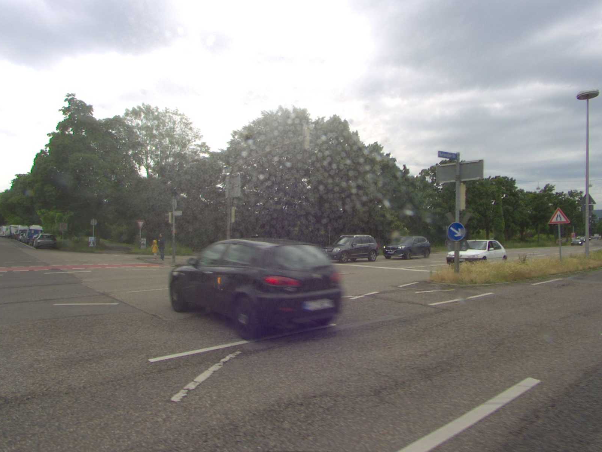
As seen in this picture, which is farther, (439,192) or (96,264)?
(439,192)

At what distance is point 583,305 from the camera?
8.50 m

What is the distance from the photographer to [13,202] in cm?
5897

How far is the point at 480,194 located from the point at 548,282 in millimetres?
46646

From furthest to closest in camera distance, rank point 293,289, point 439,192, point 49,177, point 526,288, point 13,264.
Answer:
point 439,192, point 49,177, point 13,264, point 526,288, point 293,289

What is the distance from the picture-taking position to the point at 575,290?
36.2 ft

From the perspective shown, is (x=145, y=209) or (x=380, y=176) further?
(x=380, y=176)

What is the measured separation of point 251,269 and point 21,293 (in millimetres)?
7719

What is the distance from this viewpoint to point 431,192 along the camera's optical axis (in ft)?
178

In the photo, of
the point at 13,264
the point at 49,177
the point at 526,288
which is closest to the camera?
the point at 526,288

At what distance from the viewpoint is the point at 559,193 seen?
8089 cm

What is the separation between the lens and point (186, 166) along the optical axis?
4252cm

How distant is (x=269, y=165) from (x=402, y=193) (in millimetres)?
16149

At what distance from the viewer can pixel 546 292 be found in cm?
1058

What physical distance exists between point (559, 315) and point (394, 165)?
1482 inches

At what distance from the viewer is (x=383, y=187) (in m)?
42.8

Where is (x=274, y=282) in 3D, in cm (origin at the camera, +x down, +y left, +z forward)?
(74, 37, 504)

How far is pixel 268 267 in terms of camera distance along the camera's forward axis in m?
5.13

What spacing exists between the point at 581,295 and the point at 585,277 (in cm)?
628

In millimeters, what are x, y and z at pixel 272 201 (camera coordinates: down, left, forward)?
(-2545, 3130, 39911)

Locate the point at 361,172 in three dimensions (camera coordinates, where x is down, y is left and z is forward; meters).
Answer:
(-5.72, -6.70, 41.31)

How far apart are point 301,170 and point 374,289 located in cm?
2503
